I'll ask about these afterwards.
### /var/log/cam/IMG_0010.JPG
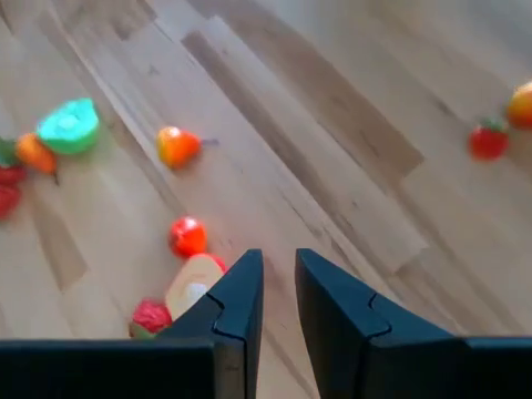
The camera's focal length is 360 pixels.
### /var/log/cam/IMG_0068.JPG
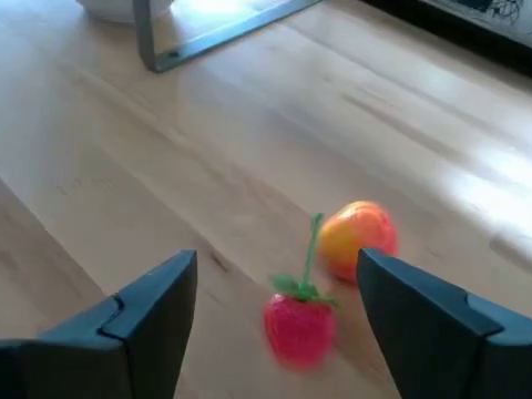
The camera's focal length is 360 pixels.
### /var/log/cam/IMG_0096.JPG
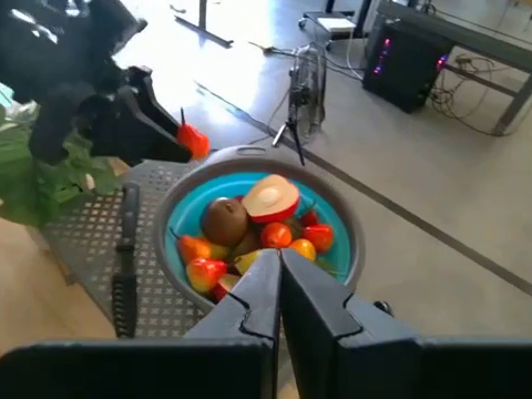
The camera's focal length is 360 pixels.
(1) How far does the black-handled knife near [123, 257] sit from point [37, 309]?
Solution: 195 mm
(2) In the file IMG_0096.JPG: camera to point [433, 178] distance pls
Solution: 2167 mm
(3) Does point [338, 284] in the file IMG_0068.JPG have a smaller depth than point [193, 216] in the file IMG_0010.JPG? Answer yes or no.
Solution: yes
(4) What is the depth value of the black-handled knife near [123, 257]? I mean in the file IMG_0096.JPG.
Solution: 379 mm
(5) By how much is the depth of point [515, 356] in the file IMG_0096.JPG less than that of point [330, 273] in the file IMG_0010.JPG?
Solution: 51 mm
